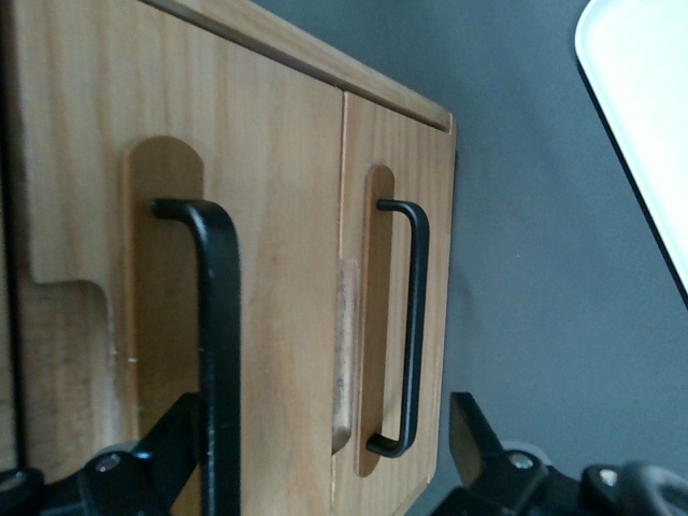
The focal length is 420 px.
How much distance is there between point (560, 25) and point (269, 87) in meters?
0.25

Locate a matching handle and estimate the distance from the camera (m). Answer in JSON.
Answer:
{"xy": [414, 321], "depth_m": 0.258}

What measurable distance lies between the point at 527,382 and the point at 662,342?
103mm

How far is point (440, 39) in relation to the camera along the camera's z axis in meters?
0.37

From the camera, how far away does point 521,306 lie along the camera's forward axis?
34.8 cm

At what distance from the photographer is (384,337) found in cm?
28.5

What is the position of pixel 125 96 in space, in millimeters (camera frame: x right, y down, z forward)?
(-73, -53, 134)

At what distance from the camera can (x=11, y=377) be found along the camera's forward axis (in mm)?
117

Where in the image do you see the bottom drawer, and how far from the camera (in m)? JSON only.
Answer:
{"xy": [391, 183], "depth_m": 0.278}

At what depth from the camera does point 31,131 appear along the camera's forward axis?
4.52 inches

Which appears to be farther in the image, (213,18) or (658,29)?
(658,29)

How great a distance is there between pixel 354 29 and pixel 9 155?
38.0cm

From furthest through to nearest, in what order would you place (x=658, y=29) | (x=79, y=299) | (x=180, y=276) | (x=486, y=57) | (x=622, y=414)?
(x=486, y=57) → (x=622, y=414) → (x=658, y=29) → (x=180, y=276) → (x=79, y=299)

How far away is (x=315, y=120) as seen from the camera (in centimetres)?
21.3

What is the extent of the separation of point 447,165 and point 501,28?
0.382ft

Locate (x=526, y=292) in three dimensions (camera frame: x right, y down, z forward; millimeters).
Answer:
(148, 29, 344)

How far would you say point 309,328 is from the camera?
0.23 m

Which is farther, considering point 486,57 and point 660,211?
point 486,57

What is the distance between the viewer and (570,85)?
12.24 inches
